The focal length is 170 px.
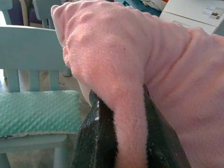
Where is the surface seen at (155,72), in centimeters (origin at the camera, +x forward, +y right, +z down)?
(11.1, 2.8, -0.7)

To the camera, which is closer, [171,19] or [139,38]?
[139,38]

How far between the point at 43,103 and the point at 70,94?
13.0 centimetres

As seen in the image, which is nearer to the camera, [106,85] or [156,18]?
[106,85]

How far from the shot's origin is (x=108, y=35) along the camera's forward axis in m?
0.081

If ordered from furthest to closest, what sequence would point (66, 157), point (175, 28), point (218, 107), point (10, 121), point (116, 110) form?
point (66, 157), point (10, 121), point (175, 28), point (218, 107), point (116, 110)

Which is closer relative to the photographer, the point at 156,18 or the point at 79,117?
the point at 156,18

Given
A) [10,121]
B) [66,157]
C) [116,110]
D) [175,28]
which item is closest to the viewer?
[116,110]

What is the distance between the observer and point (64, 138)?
2.290ft

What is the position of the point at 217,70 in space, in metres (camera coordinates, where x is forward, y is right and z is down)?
(0.107, 0.066, -0.008)

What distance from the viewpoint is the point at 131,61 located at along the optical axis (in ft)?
0.228

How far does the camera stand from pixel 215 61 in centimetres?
11.1

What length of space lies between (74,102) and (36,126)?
0.181 m

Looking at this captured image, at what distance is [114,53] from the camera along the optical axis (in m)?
0.069

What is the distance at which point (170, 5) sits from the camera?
3.094 feet

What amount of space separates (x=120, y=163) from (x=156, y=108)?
0.078 feet

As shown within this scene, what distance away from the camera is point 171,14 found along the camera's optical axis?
93.1 centimetres

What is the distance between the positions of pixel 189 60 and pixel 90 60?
73 millimetres

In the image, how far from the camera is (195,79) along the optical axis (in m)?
0.107

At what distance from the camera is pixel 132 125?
0.059 m

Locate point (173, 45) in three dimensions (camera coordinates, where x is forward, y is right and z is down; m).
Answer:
(0.116, 0.042, -0.026)

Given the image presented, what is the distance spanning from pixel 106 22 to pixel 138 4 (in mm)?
1176

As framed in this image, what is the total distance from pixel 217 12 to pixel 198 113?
0.843m
